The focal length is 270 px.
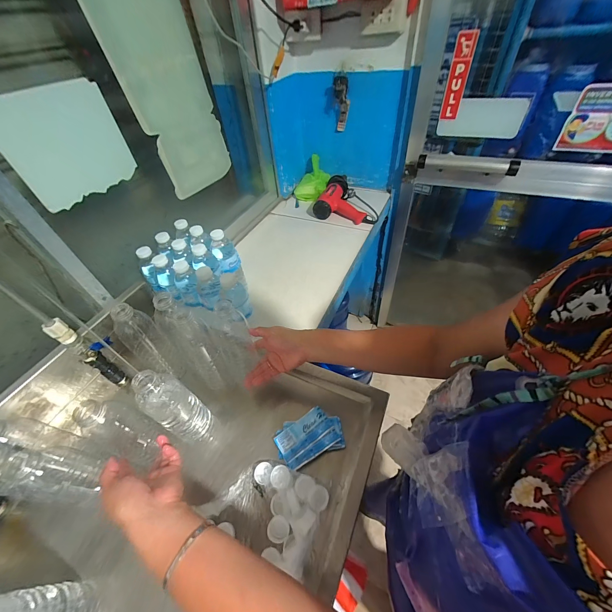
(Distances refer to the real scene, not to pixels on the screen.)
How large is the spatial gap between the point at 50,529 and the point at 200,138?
0.907 m

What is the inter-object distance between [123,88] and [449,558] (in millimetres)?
889

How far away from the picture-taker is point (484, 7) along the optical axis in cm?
122.4

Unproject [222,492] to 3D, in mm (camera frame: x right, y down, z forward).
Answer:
(-137, 306, 440)

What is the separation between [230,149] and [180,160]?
500mm

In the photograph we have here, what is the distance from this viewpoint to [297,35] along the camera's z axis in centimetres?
84.0

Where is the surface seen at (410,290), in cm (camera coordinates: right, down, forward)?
(72.1, -10.4, 185.7)

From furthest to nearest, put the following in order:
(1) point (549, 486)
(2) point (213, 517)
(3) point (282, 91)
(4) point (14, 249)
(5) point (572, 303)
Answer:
1. (3) point (282, 91)
2. (4) point (14, 249)
3. (2) point (213, 517)
4. (5) point (572, 303)
5. (1) point (549, 486)

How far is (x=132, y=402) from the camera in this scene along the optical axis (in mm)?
604

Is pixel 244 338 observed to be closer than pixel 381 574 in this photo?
Yes

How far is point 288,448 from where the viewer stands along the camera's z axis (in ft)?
1.521

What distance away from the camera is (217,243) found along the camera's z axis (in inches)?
26.31

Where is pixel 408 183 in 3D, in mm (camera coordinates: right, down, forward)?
(384, -460, 1005)

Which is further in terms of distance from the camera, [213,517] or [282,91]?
[282,91]

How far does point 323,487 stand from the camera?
0.420 metres

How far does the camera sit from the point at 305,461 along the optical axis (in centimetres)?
44.6

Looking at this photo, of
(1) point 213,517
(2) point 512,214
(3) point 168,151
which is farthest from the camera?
(2) point 512,214

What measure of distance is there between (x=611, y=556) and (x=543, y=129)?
6.334ft

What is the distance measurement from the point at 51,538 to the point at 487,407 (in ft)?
2.310

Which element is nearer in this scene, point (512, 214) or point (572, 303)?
point (572, 303)

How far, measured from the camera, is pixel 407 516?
0.326 m

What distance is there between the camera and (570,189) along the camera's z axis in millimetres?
850

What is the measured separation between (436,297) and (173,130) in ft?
5.835
